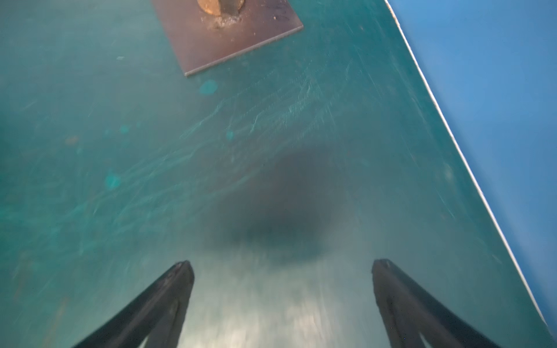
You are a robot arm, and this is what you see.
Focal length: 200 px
How far do you have to raise or lower the gripper, in its own frame, to point straight at the steel base plate located at (209, 39) in centimetres? Number only. Use signs: + is down.
-11

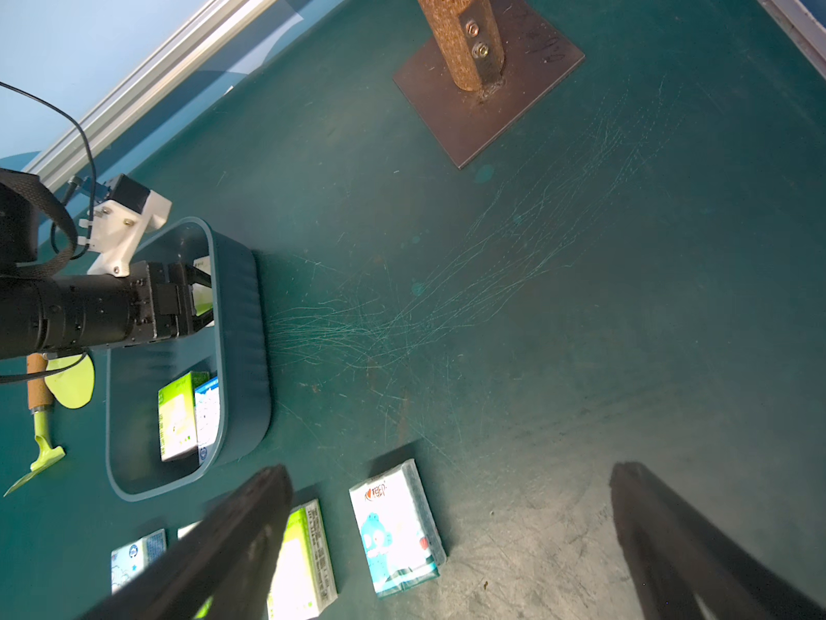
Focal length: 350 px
How far do you have to raise or lower the gripper, in its own frame, to point straight at the blue cartoon tissue pack located at (403, 547) in centimetres? Number only. Count down as positive.
+19

